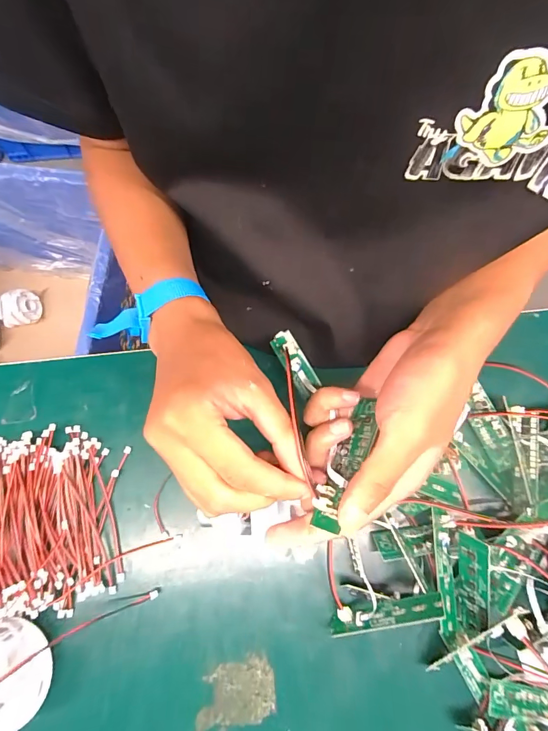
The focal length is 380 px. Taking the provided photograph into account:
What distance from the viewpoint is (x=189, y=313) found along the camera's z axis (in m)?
0.242

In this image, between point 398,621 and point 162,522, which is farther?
point 162,522

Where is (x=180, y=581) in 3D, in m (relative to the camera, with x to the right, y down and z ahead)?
(-0.071, 0.164, 0.289)

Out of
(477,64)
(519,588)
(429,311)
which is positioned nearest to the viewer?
(477,64)

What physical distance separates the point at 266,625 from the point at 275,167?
0.324 m

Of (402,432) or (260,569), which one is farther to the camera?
(260,569)

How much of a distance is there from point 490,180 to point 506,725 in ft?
1.139

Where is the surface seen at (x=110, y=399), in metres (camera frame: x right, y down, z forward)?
(-0.138, 0.029, 0.322)

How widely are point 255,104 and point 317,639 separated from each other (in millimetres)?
355

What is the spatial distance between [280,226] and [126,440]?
0.689 ft

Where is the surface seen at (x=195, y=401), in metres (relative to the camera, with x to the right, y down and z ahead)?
(-0.039, 0.018, 0.190)

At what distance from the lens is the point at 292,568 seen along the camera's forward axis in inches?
11.41

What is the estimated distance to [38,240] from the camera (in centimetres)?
72.3

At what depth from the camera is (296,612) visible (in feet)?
0.934

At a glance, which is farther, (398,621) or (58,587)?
(58,587)

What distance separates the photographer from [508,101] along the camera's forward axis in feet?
0.560

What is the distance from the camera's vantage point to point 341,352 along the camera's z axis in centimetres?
29.9

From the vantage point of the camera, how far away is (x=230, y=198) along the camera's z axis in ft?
0.935

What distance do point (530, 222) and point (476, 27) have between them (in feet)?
0.347

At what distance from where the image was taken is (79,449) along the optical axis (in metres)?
0.303

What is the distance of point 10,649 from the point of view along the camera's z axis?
24.5cm

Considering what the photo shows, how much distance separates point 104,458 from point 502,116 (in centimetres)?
33.5

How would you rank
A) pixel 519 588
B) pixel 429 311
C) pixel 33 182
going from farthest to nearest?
pixel 33 182 > pixel 519 588 > pixel 429 311
